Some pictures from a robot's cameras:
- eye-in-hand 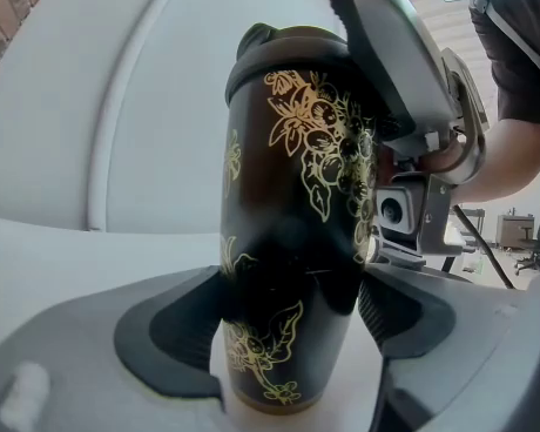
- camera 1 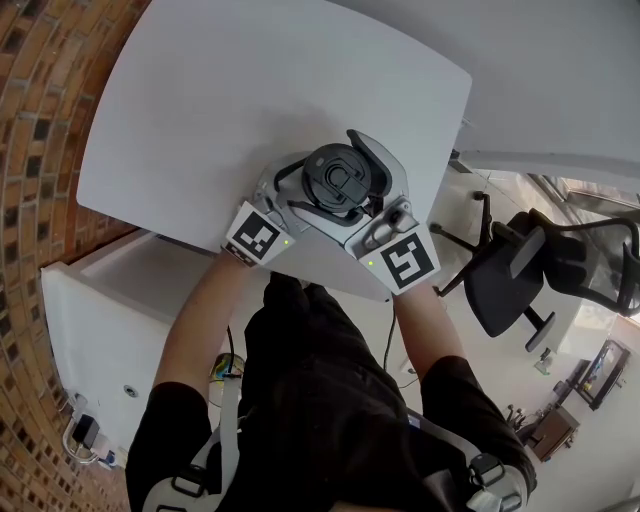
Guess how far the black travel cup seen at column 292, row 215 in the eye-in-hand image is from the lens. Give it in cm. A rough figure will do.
Maybe 8 cm.
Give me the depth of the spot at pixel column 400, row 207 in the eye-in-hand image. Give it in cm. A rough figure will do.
That's 9 cm.
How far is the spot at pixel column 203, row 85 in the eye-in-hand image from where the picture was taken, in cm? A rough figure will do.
About 42 cm from the camera.
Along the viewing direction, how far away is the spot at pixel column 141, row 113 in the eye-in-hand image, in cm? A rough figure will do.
Around 35 cm.
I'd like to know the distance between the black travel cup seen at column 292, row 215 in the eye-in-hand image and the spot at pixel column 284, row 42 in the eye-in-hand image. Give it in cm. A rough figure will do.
I'd say 8 cm.
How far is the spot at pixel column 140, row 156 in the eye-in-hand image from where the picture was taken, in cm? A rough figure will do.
Around 38 cm.
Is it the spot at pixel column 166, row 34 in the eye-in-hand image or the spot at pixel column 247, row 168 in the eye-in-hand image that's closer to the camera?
Closer: the spot at pixel column 247, row 168 in the eye-in-hand image
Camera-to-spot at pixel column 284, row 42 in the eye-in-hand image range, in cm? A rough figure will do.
6 cm, roughly.
